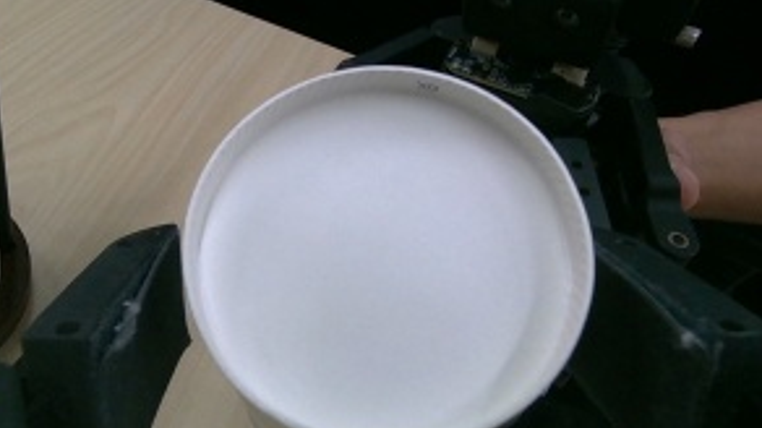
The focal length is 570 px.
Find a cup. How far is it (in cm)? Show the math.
Location: (387, 238)
Opposite edges: (227, 374), (549, 146)
Apparent span = sqrt((549 - 227)**2 + (374 - 146)**2) = 395 px
Actual span ~ 5.3 cm
Distance = focal length * actual span / apparent span = 570 * 5.3 / 395 = 7.6 cm
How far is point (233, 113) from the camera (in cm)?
36.4
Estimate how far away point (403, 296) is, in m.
0.075
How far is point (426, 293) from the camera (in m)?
0.075
